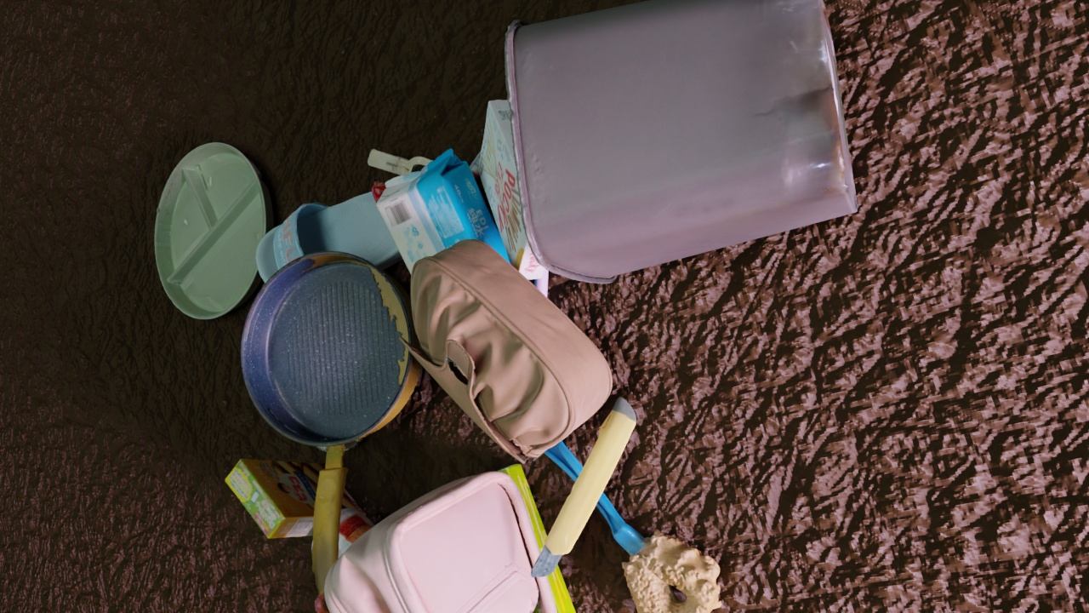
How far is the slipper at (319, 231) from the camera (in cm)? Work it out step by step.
Opposite edges: (256, 262), (396, 245)
True size across the view: about 15.8 cm
Apparent size = sqrt((396 - 256)^2 + (262 - 245)^2) = 141 px
Focal length: about 780 px
Depth = focal length * true size / apparent size = 780 * 15.8 / 141 = 87.4 cm
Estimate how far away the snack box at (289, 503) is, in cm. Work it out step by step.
Opposite edges: (225, 477), (372, 525)
True size across the view: about 16.6 cm
Apparent size = sqrt((372 - 225)^2 + (525 - 477)^2) = 155 px
Depth = focal length * true size / apparent size = 780 * 16.6 / 155 = 83.5 cm
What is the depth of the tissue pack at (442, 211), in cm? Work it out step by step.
Opposite edges: (452, 149), (508, 261)
True size across the view: about 12.4 cm
Apparent size = sqrt((508 - 452)^2 + (261 - 149)^2) = 125 px
Depth = focal length * true size / apparent size = 780 * 12.4 / 125 = 77.4 cm
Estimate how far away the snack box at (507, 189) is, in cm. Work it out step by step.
Opposite edges: (488, 101), (529, 280)
True size across the view: about 16.9 cm
Apparent size = sqrt((529 - 488)^2 + (280 - 101)^2) = 184 px
Depth = focal length * true size / apparent size = 780 * 16.9 / 184 = 71.6 cm
